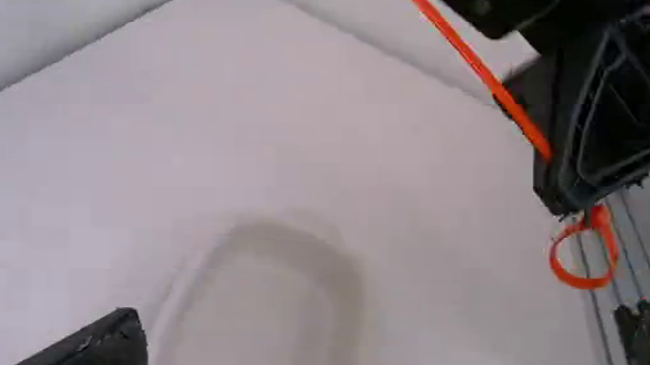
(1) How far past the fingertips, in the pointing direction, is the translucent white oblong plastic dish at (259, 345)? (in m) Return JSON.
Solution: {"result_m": 0.214}
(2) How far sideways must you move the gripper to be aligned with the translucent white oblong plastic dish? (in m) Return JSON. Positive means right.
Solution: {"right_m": -0.102}
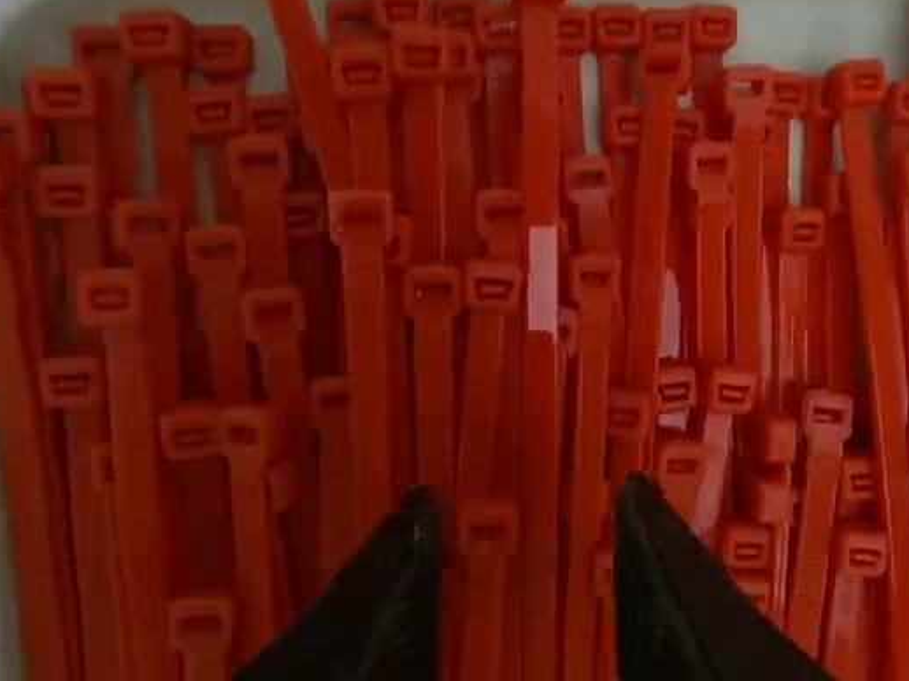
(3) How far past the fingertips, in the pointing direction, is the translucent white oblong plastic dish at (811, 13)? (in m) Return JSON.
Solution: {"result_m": 0.070}
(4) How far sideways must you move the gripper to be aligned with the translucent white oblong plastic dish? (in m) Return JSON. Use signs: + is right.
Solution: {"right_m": 0.055}
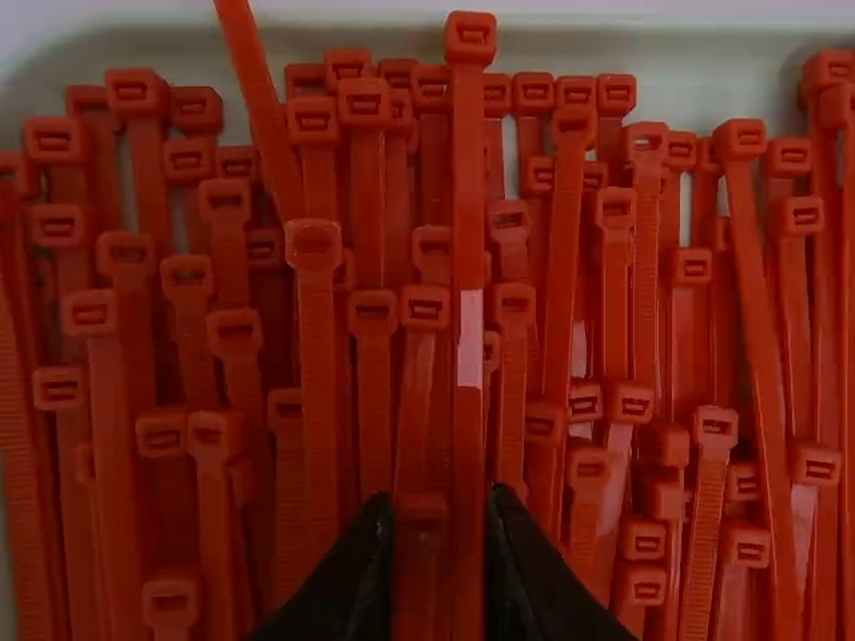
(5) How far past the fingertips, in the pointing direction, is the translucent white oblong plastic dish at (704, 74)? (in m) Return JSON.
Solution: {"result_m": 0.060}
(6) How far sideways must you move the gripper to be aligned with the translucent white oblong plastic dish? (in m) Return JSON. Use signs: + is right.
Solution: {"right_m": 0.060}
